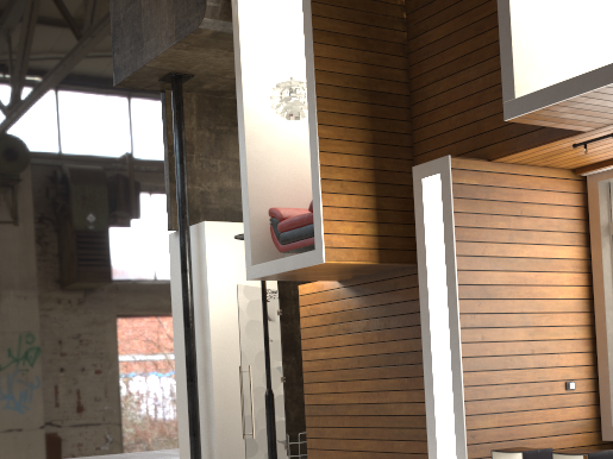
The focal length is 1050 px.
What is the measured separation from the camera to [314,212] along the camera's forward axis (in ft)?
34.3

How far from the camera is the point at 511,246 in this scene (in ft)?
32.8

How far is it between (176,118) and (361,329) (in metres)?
3.99

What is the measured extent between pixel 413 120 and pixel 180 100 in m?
3.98

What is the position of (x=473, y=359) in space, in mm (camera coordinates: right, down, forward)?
(1531, 1191, 9563)

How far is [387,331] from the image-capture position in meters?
11.3

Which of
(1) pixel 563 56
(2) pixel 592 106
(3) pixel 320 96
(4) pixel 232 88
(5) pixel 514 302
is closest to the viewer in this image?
(2) pixel 592 106

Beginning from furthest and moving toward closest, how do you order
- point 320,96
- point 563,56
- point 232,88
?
point 232,88 > point 320,96 > point 563,56

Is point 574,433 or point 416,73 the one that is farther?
point 416,73

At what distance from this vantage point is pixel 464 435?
9388 mm

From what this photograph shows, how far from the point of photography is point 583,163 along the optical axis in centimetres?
1029

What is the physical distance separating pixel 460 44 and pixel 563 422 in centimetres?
383

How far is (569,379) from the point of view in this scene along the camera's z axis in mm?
10187

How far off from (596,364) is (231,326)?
510 cm

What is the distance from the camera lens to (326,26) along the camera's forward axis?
1072 cm

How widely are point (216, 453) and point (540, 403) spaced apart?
4.95 metres

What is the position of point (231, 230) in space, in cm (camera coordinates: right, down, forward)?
(-97, 2, 1390)

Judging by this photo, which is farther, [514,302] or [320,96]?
[320,96]

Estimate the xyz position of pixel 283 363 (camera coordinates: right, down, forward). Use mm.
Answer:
(-322, 1887, 14846)

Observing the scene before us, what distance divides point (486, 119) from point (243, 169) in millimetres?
2943

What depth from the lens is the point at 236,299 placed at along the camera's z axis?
13776mm

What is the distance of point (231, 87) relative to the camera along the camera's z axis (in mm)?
14558

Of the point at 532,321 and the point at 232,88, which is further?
the point at 232,88
